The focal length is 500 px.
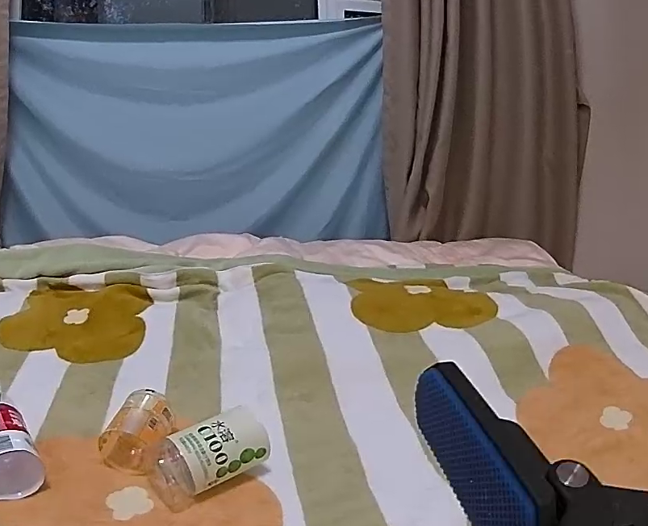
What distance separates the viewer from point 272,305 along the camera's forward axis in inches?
29.11

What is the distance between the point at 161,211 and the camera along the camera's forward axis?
3.913 ft

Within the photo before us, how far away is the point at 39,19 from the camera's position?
41.19 inches

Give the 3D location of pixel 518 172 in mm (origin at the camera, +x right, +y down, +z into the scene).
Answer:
(496, -212, 1164)

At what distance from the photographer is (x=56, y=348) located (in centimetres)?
58.9

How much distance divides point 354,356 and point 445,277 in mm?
323

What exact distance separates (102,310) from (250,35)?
0.788 m

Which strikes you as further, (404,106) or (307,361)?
(404,106)

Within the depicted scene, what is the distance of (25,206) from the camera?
109.5 cm

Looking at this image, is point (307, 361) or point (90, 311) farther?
point (90, 311)

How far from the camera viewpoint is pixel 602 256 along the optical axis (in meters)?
1.111

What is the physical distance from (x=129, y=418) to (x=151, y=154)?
86.7 cm

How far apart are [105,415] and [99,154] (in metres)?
0.831

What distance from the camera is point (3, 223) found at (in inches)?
42.78

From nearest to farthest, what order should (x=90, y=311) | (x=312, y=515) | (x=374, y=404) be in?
1. (x=312, y=515)
2. (x=374, y=404)
3. (x=90, y=311)

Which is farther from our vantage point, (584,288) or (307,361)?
(584,288)

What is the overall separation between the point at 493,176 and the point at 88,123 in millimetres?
1017

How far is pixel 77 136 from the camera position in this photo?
3.574 ft

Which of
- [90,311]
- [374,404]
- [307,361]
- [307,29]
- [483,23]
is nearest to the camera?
[374,404]

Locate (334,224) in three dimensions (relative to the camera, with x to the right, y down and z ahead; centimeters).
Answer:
(2.8, -9.8, 128.8)

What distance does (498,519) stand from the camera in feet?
0.266

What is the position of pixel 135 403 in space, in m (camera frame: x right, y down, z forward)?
(-0.176, 0.140, 0.444)

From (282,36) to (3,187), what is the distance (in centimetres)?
81.4
